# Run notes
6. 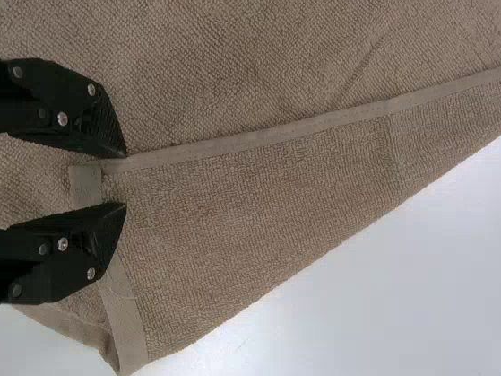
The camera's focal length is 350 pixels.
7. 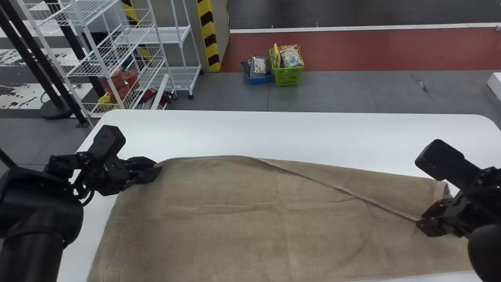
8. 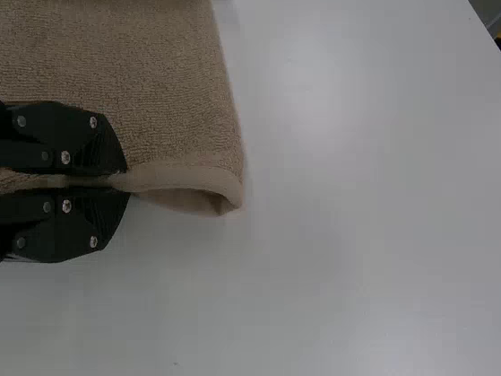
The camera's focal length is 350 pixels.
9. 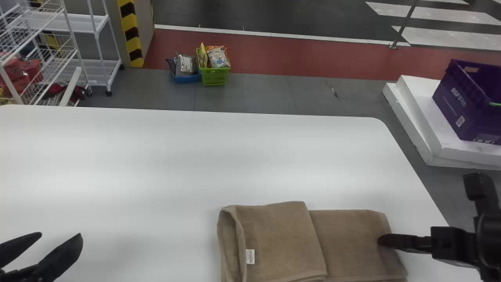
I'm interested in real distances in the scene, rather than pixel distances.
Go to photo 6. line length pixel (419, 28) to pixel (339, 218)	138mm
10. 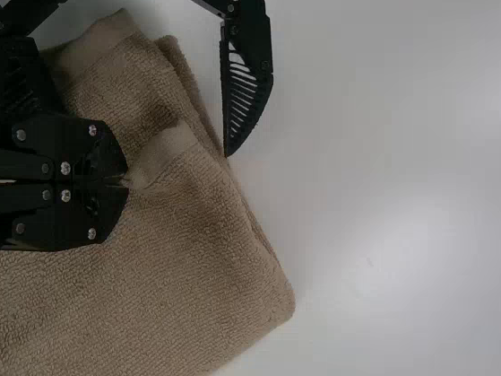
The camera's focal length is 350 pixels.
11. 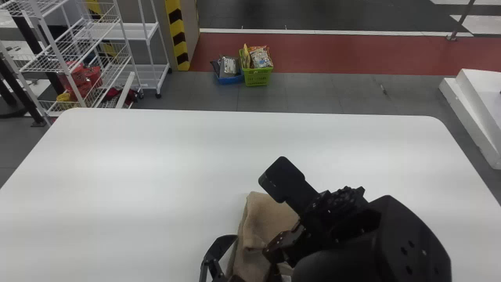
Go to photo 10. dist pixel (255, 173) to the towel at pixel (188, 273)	88mm
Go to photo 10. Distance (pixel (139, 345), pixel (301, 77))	231mm
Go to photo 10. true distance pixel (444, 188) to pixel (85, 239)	329mm
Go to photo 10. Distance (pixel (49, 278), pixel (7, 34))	140mm
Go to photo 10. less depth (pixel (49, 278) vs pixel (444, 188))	Pixel (49, 278)
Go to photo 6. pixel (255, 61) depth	212mm
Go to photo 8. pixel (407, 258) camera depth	245mm
